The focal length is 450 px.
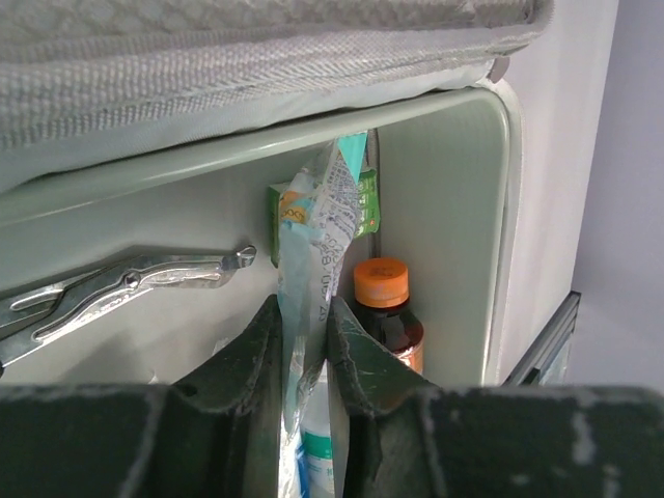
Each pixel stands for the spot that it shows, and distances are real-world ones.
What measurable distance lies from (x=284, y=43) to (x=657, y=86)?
0.741 meters

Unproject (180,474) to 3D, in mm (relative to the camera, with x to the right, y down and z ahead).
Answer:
(-13, 20, 39)

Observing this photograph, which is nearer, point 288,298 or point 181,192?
point 288,298

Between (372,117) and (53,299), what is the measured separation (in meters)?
0.111

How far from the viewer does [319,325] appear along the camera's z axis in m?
0.120

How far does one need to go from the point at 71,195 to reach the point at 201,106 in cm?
2.6

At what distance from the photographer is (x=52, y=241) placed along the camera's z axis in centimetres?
13.2

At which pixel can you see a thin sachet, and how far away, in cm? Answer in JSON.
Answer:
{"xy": [320, 223], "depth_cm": 11.6}

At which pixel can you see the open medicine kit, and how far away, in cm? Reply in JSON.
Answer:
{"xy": [441, 206], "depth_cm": 22.6}

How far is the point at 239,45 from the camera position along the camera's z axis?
0.066 m

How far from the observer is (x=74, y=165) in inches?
2.59

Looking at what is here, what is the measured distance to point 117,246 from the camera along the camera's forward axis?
0.148 meters

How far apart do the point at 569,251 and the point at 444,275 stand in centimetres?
53.0

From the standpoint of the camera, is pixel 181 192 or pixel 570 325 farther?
pixel 570 325

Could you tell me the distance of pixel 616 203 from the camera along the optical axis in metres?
0.718

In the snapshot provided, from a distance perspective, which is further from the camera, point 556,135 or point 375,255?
point 556,135

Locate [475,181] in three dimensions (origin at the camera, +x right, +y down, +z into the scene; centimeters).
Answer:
(6.6, -3.1, 21.1)

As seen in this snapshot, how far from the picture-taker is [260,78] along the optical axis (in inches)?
2.80

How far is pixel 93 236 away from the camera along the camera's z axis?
141 mm
